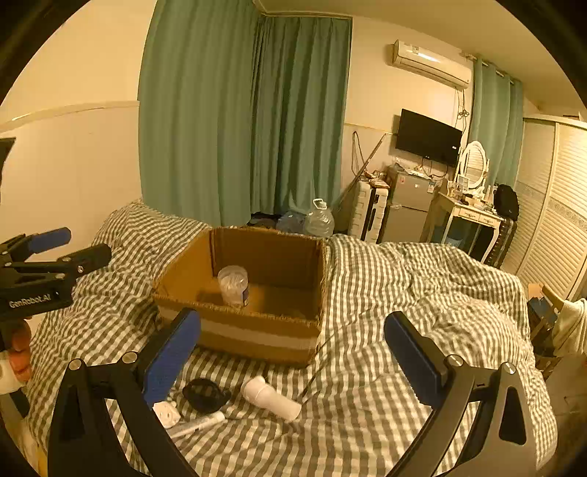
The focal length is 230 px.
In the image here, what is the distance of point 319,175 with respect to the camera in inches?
87.95

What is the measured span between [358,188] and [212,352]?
1.857 metres

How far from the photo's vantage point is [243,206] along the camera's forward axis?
2263 millimetres

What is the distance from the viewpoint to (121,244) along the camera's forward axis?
0.499 metres

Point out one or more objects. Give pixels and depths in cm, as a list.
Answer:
- white tube [271,399]: 28.5 cm
- cardboard box [242,294]: 45.8 cm
- checked bedspread [385,294]: 55.3 cm
- small white plug [166,414]: 23.1 cm

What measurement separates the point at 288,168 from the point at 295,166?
0.324ft

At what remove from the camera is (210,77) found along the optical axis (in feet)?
3.774

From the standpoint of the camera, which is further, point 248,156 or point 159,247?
point 248,156

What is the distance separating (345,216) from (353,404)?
229.4 cm

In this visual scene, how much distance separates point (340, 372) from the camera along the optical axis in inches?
13.68

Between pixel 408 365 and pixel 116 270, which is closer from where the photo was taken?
pixel 408 365

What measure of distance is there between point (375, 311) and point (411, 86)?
92.49 inches

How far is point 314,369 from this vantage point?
36.5 cm

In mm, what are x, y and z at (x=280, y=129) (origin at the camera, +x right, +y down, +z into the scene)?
(-127, -1222, 2157)

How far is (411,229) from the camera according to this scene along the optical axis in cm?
195.9

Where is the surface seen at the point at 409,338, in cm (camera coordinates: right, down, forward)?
(5.0, 3.9, 8.1)

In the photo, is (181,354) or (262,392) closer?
(181,354)

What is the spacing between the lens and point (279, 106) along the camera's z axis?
2.035 meters
